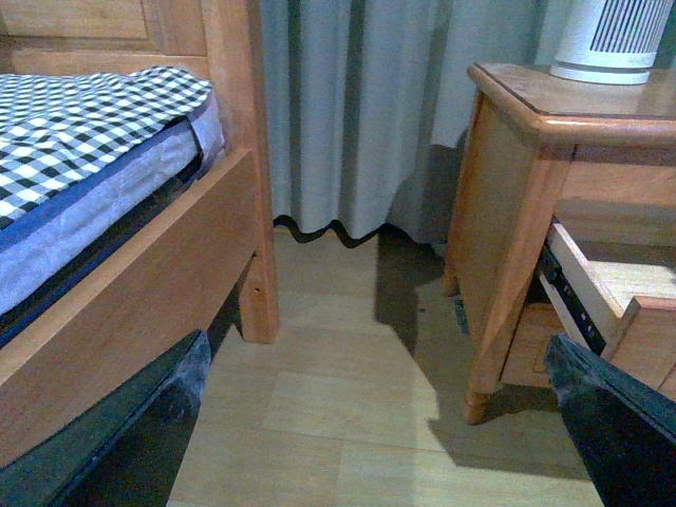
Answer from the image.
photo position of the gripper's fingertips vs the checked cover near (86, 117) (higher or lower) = lower
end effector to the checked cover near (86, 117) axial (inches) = 11.8
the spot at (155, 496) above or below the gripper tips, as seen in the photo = below
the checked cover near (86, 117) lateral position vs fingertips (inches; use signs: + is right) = -8.9
